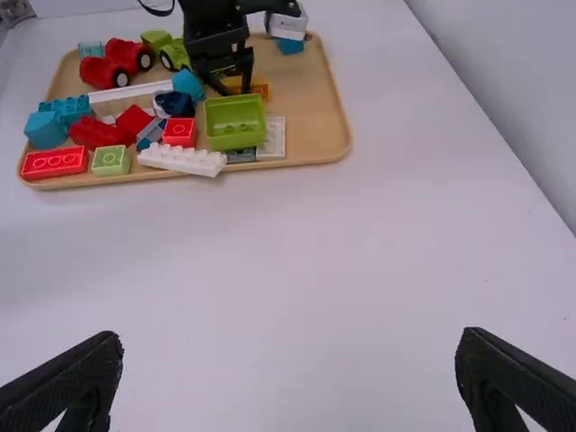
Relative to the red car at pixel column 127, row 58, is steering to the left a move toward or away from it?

toward

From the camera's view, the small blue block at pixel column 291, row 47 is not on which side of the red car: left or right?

left

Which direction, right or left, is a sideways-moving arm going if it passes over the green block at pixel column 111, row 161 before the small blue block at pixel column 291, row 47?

right

